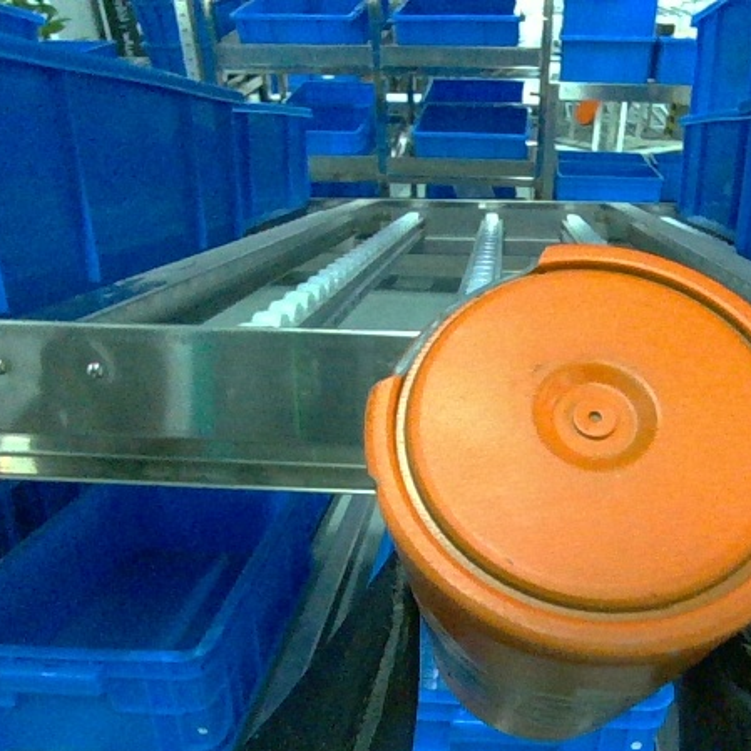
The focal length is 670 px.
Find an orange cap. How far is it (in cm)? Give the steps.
Pixel: (602, 452)
Endpoints: (487, 291), (716, 643)
Size in the image = √((716 - 487)² + (643 - 291)²) = 420 px
True size ≈ 4.1 cm
Distance = focal length · true size / size in the image = 670 · 4.1 / 420 = 6.5 cm
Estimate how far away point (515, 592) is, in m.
0.06
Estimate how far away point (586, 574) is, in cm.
6.0
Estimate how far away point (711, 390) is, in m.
0.07
